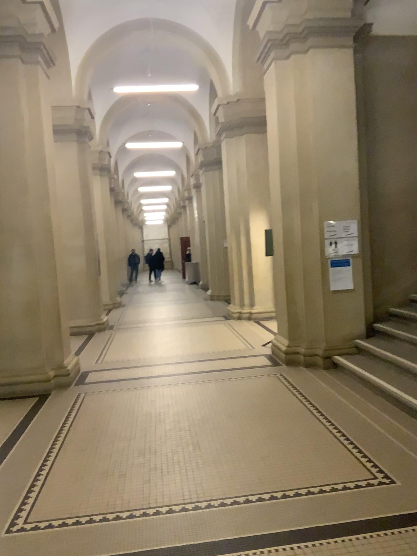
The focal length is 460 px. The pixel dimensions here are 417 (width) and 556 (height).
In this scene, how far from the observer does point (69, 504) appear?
295cm

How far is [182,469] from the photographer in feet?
10.9

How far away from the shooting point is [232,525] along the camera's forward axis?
2.63 m

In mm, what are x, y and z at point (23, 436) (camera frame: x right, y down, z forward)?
(-1612, 1445, 4074)

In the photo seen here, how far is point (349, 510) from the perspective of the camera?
2703mm

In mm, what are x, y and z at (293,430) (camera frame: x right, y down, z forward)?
(720, 1329, 3902)

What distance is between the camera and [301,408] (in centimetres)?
440

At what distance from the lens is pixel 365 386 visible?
189 inches

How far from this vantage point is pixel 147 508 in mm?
2848

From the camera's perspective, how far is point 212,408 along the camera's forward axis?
4.55 m

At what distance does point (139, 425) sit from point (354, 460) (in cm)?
189

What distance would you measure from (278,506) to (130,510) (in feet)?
2.94

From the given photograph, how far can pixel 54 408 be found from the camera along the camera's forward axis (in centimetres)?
478

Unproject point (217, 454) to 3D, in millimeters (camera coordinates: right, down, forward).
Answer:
(73, 1388, 3539)
